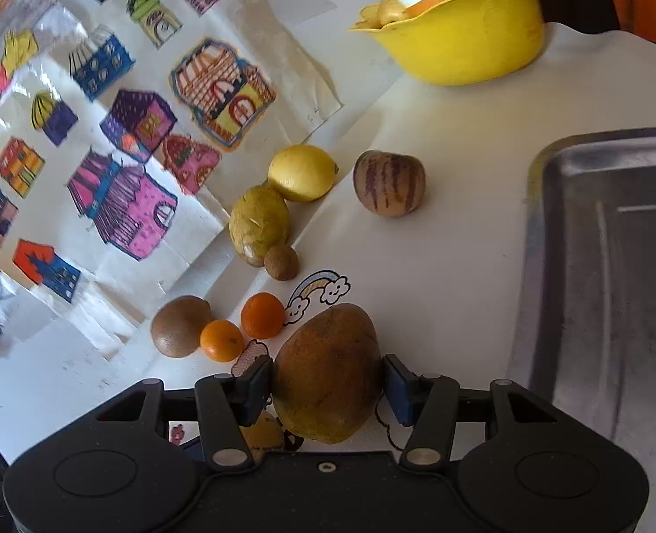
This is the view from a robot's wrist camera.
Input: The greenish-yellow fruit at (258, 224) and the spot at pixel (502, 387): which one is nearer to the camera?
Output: The spot at pixel (502, 387)
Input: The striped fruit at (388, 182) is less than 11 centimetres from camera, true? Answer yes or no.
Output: No
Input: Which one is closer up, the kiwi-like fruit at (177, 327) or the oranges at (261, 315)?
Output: The oranges
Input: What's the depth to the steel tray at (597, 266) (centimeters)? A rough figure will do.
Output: Approximately 12 centimetres
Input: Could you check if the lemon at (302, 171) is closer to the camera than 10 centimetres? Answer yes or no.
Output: No
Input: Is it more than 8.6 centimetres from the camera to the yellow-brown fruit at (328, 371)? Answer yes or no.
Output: Yes
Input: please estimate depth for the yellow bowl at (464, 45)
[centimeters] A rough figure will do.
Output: Approximately 21 centimetres
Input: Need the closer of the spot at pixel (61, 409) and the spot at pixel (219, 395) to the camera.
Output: The spot at pixel (219, 395)
